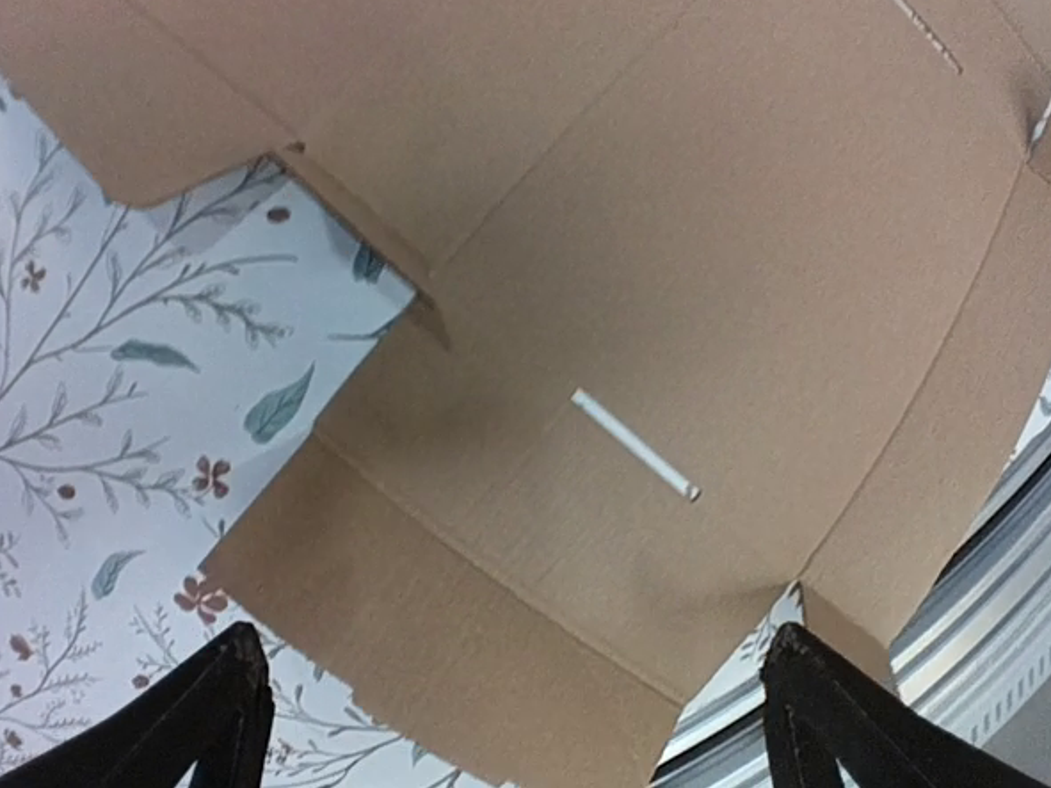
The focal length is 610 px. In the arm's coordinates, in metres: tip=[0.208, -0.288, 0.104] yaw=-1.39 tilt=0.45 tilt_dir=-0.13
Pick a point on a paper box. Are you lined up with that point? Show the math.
Paper box: at (730, 223)
Where the gripper would land: (470, 513)
Gap right in the image ≈ 0.095 m
Gap up in the image ≈ 0.101 m
Image right, in the arm's axes = (cos(yaw), sin(yaw)) = (cos(-1.39), sin(-1.39)) = (0.180, -0.984)
Image up, in the arm's axes = (-sin(yaw), cos(yaw)) = (0.984, 0.180)
Move = gap right × image right + gap up × image up = 0.095 × (0.180, -0.984) + 0.101 × (0.984, 0.180) = (0.116, -0.075) m
New position = tip + move = (0.208, -0.288) + (0.116, -0.075) = (0.324, -0.363) m
Distance to move = √(0.116² + (-0.075)²) = 0.138 m
Lined up (within 0.02 m)? 0.138 ≥ 0.02, so no
